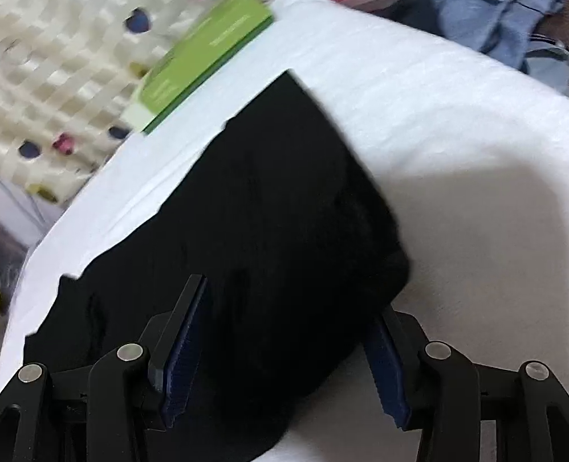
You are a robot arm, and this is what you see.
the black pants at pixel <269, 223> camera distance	6.2 inches.
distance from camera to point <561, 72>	12.3 inches.
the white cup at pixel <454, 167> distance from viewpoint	Can't see any white cup.
